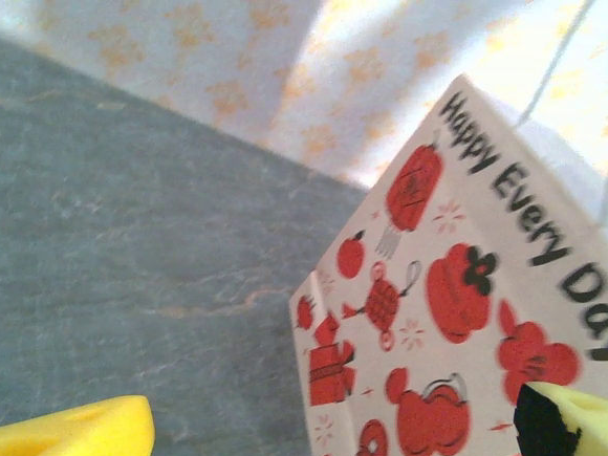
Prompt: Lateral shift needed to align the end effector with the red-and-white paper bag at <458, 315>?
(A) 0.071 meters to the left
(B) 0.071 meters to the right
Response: B

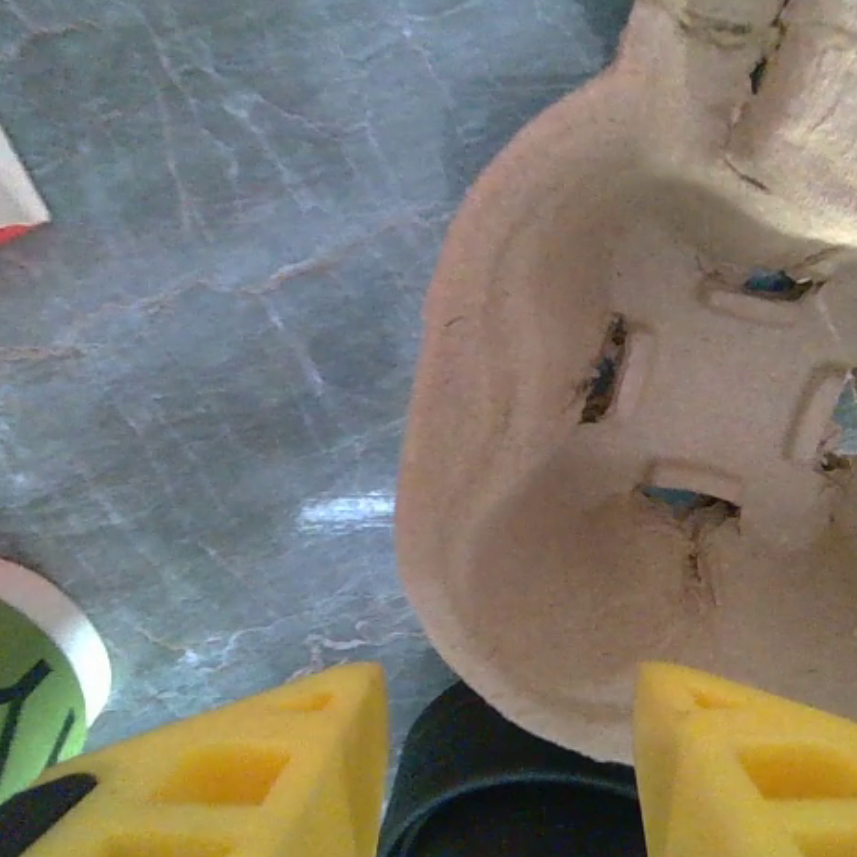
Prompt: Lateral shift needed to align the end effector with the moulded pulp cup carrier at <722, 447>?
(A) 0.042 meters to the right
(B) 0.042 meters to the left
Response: A

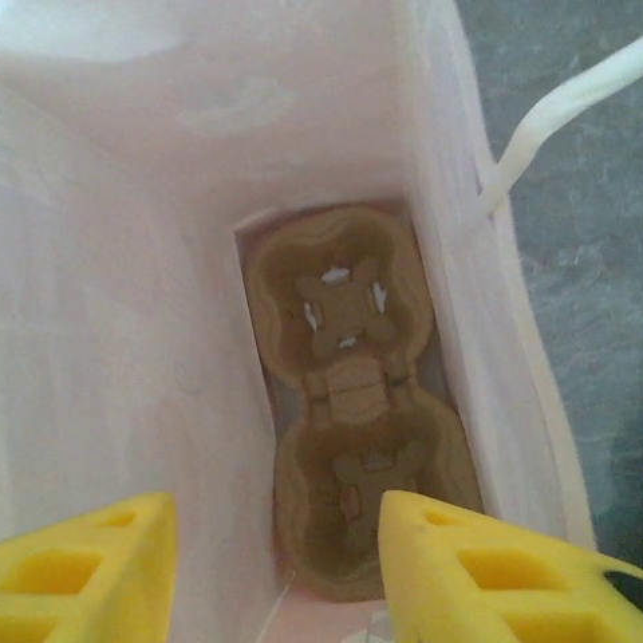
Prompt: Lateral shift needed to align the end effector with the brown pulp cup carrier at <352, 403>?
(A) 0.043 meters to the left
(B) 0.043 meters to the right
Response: B

